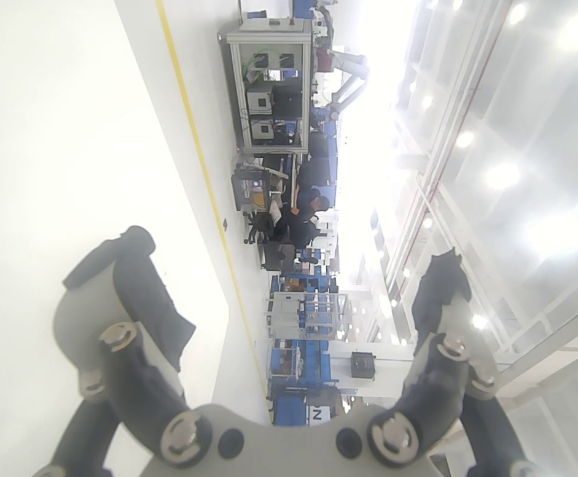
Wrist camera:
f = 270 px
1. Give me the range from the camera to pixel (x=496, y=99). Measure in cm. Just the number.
403.8
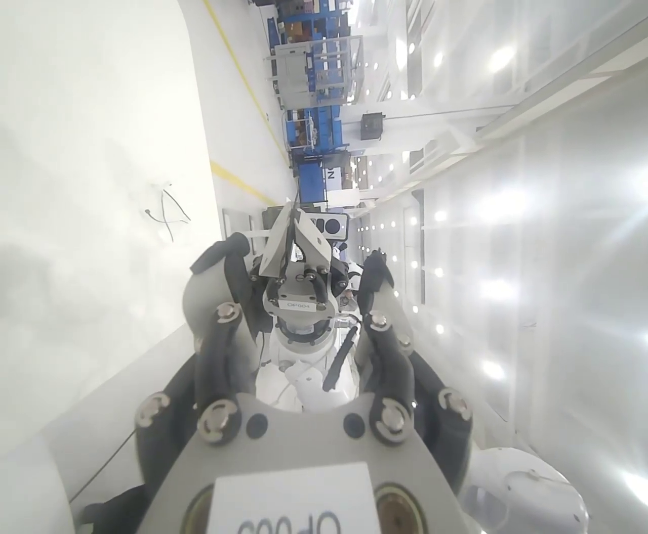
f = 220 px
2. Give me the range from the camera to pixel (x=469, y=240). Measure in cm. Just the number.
489.3
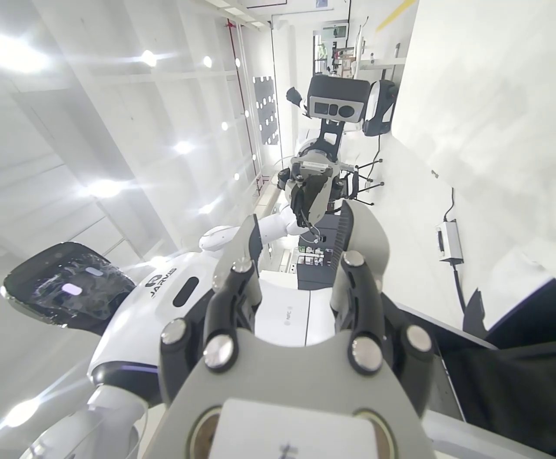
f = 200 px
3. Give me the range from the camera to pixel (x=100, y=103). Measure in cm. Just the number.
283.7
